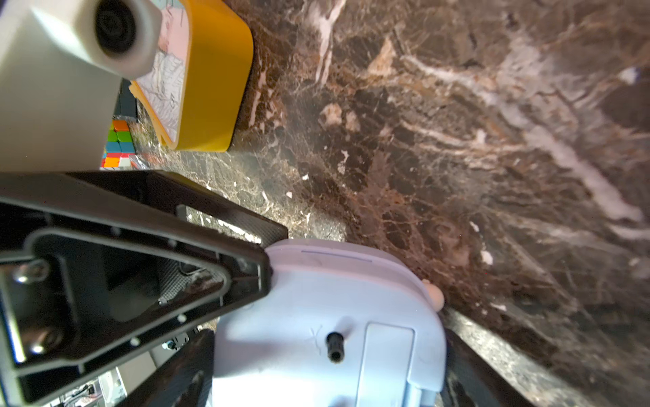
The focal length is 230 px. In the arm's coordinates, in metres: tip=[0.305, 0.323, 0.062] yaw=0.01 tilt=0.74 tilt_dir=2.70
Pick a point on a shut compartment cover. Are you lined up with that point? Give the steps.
Shut compartment cover: at (387, 356)
Spot straight below the gripper: (323, 339)
Error right in the image: about 0.027 m
Error up in the image: about 0.008 m, after correcting for the viewing angle (in raw pixels, the point is below the landing spot)
Image right, in the arm's axes = (cos(yaw), sin(yaw)) = (cos(0.01), sin(0.01)) = (1.000, 0.010)
Image up, in the arm's axes = (-sin(yaw), cos(yaw)) = (-0.010, 1.000)
Move = error right * image right + error up * image up = 0.027 * (1.000, 0.010) + 0.008 * (-0.010, 1.000) = (0.027, 0.008) m
Goal = tip + move = (0.305, 0.323) + (0.027, 0.008) = (0.332, 0.331) m
Distance to move = sqrt(0.027^2 + 0.008^2) = 0.028 m
Lined up (within 0.02 m)? 0.028 >= 0.02, so no
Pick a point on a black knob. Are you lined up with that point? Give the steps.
Black knob: at (334, 347)
Spot straight below the gripper: (323, 339)
Error right in the image: about 0.015 m
Error up in the image: about 0.012 m, after correcting for the viewing angle (in raw pixels, the point is below the landing spot)
Image right, in the arm's axes = (cos(yaw), sin(yaw)) = (cos(0.01), sin(0.01)) = (1.000, 0.010)
Image up, in the arm's axes = (-sin(yaw), cos(yaw)) = (-0.010, 1.000)
Move = error right * image right + error up * image up = 0.015 * (1.000, 0.010) + 0.012 * (-0.010, 1.000) = (0.015, 0.012) m
Goal = tip + move = (0.305, 0.323) + (0.015, 0.012) = (0.320, 0.335) m
Distance to move = sqrt(0.015^2 + 0.012^2) = 0.019 m
Lined up (within 0.02 m)? 0.019 < 0.02, so yes
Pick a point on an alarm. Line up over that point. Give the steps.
Alarm: at (309, 303)
Spot straight below the gripper: (323, 339)
Error right in the image: about 0.004 m
Error up in the image: about 0.023 m
Image right, in the arm's axes = (cos(yaw), sin(yaw)) = (cos(0.01), sin(0.01)) = (1.000, 0.010)
Image up, in the arm's axes = (-sin(yaw), cos(yaw)) = (-0.010, 1.000)
Move = error right * image right + error up * image up = 0.004 * (1.000, 0.010) + 0.023 * (-0.010, 1.000) = (0.004, 0.023) m
Goal = tip + move = (0.305, 0.323) + (0.004, 0.023) = (0.309, 0.346) m
Distance to move = sqrt(0.004^2 + 0.023^2) = 0.023 m
Lined up before the move (within 0.02 m)? 0.023 >= 0.02, so no
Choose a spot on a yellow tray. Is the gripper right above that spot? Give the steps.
Yellow tray: at (215, 70)
Spot straight below the gripper: (323, 339)
Error right in the image: about -0.106 m
Error up in the image: about 0.125 m
Image right, in the arm's axes = (cos(yaw), sin(yaw)) = (cos(0.01), sin(0.01)) = (1.000, 0.010)
Image up, in the arm's axes = (-sin(yaw), cos(yaw)) = (-0.010, 1.000)
Move = error right * image right + error up * image up = -0.106 * (1.000, 0.010) + 0.125 * (-0.010, 1.000) = (-0.107, 0.124) m
Goal = tip + move = (0.305, 0.323) + (-0.107, 0.124) = (0.198, 0.447) m
Distance to move = sqrt((-0.107)^2 + 0.124^2) = 0.164 m
Lined up (within 0.02 m)? 0.164 >= 0.02, so no
